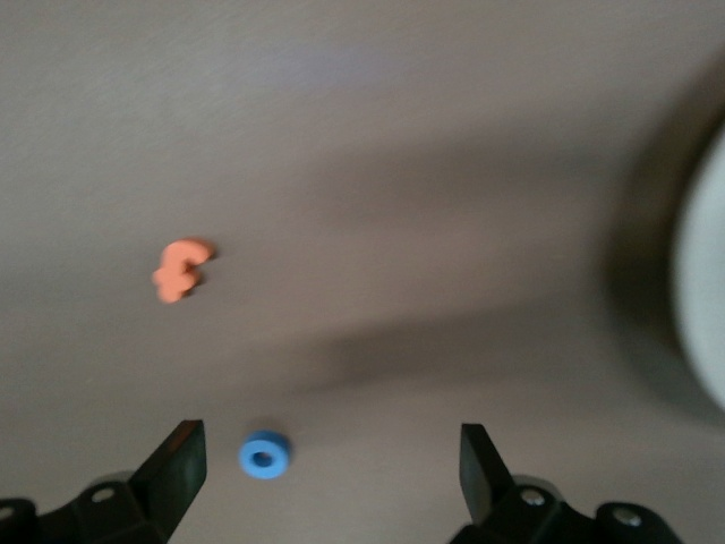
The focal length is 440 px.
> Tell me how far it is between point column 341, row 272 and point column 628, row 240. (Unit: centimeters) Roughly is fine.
12 cm
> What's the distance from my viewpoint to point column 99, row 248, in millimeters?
199 mm
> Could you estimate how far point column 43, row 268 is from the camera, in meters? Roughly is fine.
0.20 m
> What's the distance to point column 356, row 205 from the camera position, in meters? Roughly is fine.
0.19 m
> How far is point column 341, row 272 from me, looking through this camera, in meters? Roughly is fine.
0.20 m
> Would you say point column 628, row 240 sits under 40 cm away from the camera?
yes
